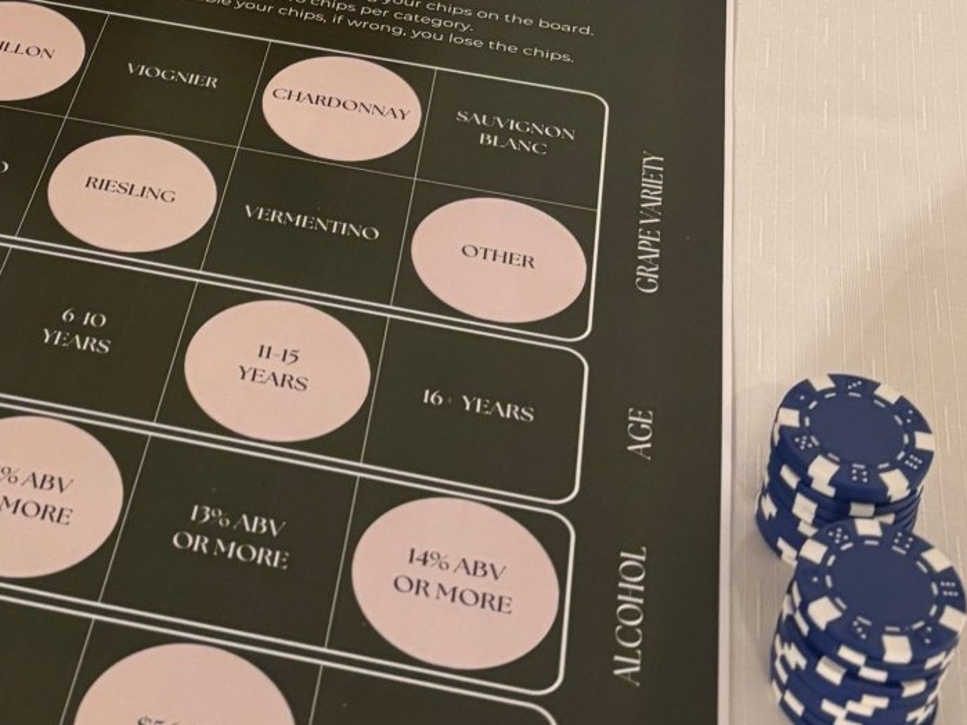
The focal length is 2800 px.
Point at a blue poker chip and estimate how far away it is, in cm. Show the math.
Location: (854, 439)
Edges: (778, 410), (930, 466)
Size in pixels = √((930 - 778)² + (466 - 410)²) = 162 px
Physical size ≈ 4.1 cm
Distance = focal length · physical size / size in pixels = 2800 · 4.1 / 162 = 70.9 cm
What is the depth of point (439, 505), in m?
0.71
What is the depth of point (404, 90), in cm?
82.7
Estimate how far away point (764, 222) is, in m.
0.79
